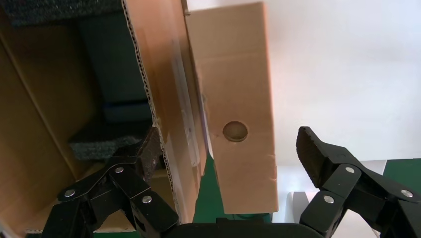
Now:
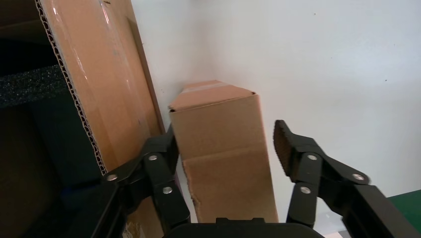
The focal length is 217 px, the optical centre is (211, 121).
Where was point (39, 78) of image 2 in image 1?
out of view
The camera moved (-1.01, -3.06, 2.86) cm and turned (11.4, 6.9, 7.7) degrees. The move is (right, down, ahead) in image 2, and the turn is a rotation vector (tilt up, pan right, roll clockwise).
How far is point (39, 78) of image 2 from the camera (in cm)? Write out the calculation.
Same point in image 1: out of view, so can't triangulate
Depth ≈ 21.3 cm
